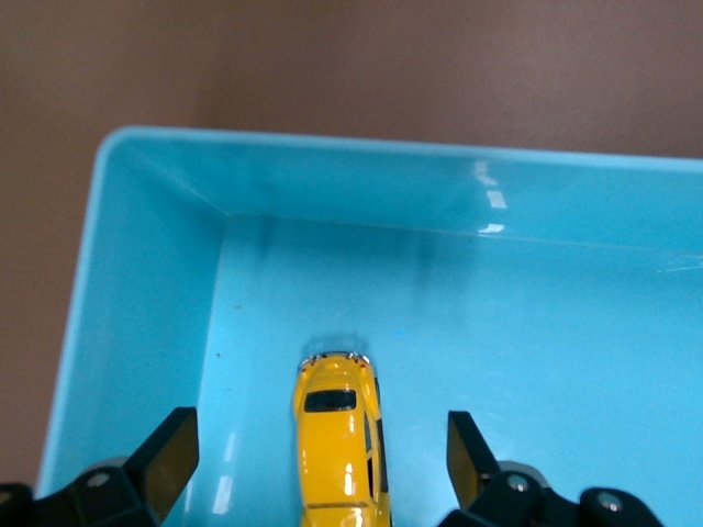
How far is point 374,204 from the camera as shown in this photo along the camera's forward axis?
0.741ft

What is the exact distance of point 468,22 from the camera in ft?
0.866

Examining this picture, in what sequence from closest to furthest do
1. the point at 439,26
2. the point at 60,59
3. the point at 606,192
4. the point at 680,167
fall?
the point at 680,167 < the point at 606,192 < the point at 439,26 < the point at 60,59

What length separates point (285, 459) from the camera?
0.247 metres

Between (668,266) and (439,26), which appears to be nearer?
(668,266)

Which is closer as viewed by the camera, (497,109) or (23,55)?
(497,109)

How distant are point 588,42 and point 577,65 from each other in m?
0.016

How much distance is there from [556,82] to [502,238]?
0.101 m

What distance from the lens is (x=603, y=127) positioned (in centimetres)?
24.6

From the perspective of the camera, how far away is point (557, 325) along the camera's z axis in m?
0.235

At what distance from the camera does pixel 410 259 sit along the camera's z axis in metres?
0.251

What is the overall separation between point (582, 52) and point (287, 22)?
0.187 meters

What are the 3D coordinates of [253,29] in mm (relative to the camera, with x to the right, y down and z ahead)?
(-68, -159, 284)

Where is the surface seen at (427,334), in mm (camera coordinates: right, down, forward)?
(42, 40, 244)

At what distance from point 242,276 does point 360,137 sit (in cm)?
11.3

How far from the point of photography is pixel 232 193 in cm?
23.3

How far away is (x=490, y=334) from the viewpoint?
0.239 m
